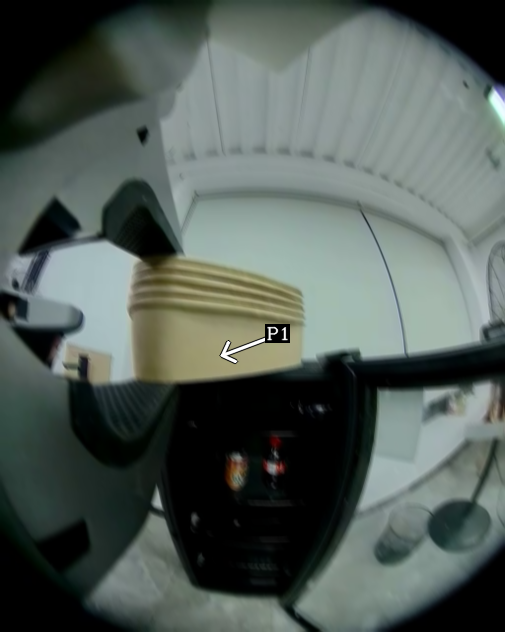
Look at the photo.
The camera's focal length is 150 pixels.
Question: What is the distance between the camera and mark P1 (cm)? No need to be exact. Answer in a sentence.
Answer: It's about 9cm away.

